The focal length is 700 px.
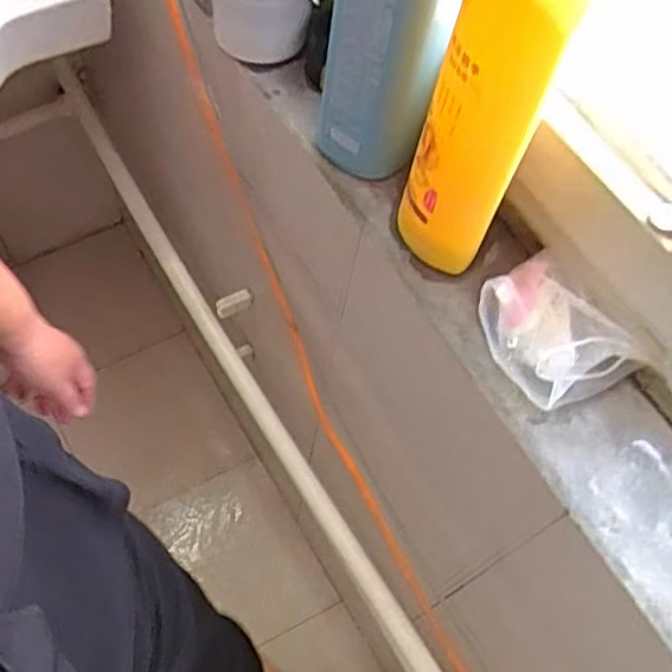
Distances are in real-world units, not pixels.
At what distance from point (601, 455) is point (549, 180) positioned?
181mm

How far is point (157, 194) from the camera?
3.483 feet

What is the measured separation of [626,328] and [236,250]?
611mm

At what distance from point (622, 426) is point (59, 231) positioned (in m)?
1.214

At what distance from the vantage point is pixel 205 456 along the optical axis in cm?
126.3

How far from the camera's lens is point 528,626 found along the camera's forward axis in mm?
625

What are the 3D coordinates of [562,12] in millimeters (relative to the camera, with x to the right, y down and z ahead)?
(101, -144, 378)

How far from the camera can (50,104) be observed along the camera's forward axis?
116.4cm

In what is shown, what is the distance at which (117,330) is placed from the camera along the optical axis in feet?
4.593

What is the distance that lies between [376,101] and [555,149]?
12.3 cm

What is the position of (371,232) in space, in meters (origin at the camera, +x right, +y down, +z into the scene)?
(0.021, -0.069, 0.550)

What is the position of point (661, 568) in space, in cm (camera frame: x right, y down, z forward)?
(19.6, 14.8, 43.9)

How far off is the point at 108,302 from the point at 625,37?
1.136 metres

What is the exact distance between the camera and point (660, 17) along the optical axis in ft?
1.501

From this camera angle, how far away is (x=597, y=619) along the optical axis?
606 millimetres

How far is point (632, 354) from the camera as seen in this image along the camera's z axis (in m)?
0.495

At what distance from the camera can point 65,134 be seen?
1.306 m
